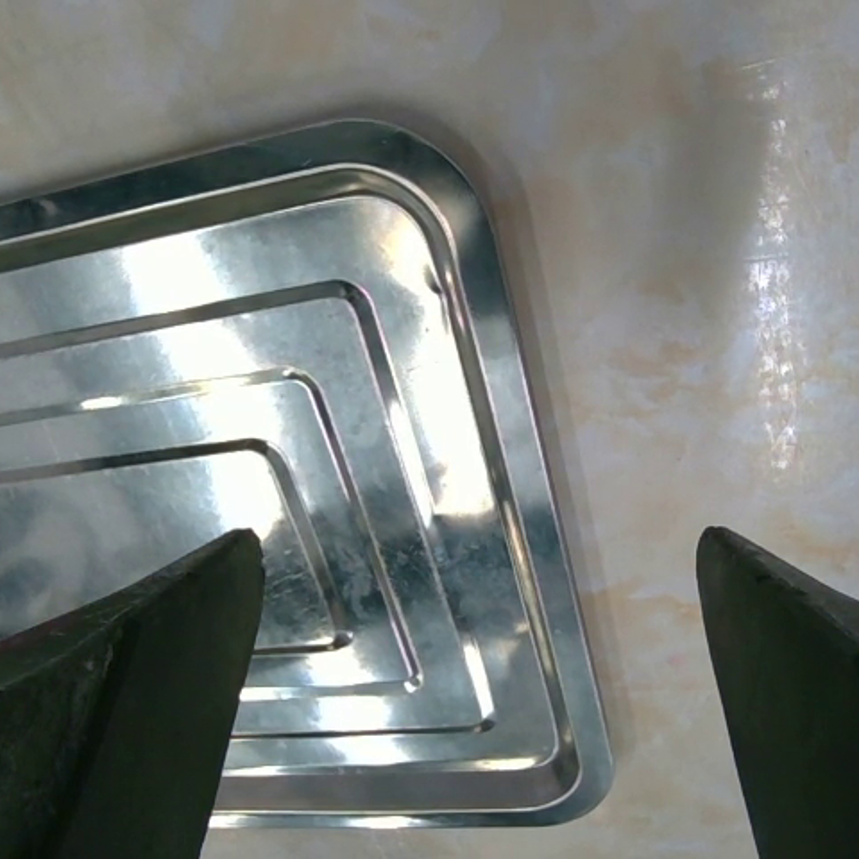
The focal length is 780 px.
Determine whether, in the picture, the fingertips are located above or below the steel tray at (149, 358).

Below.

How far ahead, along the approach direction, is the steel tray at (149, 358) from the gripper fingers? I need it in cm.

9.2 cm.

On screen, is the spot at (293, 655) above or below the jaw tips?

Below.

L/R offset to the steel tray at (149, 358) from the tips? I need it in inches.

Left 4.1 in.

